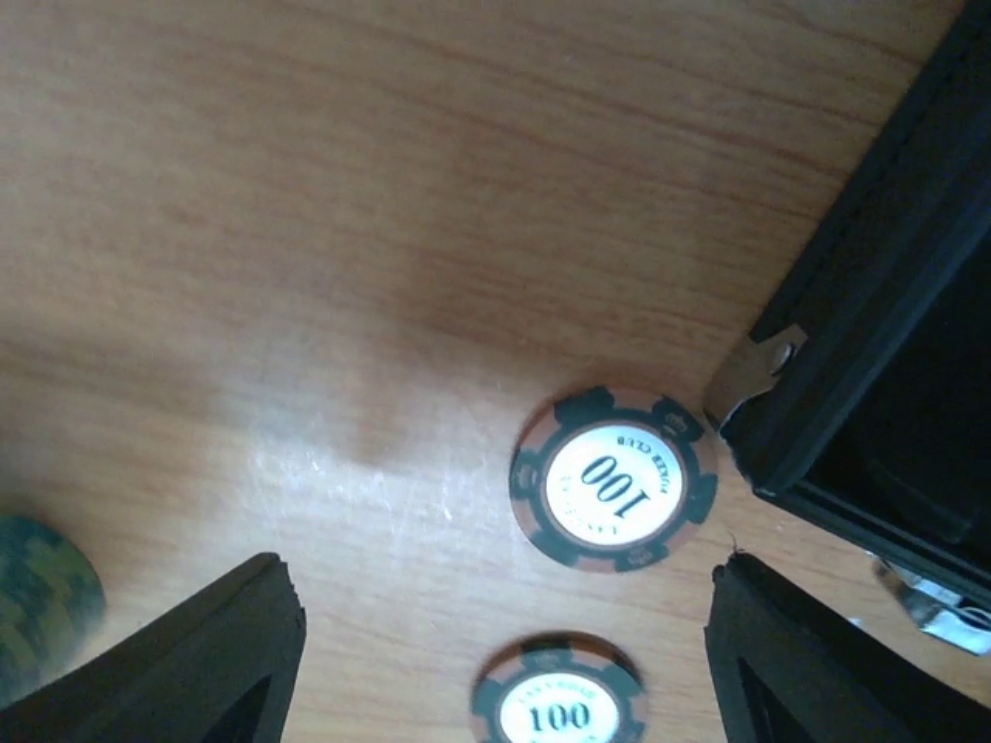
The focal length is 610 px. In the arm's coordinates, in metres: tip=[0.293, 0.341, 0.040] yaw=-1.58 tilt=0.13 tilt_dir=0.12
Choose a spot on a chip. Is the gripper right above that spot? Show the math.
Chip: at (613, 479)
Going straight down, the gripper lands at: (506, 505)
Gap right in the picture ≈ 0.020 m
Gap up in the picture ≈ 0.006 m
Picture right, in the arm's axes = (cos(yaw), sin(yaw)) = (cos(-1.58), sin(-1.58)) = (-0.009, -1.000)
Picture up, in the arm's axes = (-sin(yaw), cos(yaw)) = (1.000, -0.009)
Move = gap right · picture right + gap up · picture up = 0.020 · (-0.009, -1.000) + 0.006 · (1.000, -0.009) = (0.006, -0.020) m
Goal = tip + move = (0.293, 0.341) + (0.006, -0.020) = (0.299, 0.321) m
Distance to move = √(0.006² + (-0.020)²) = 0.021 m
Lined up (within 0.02 m)? 0.021 ≥ 0.02, so no
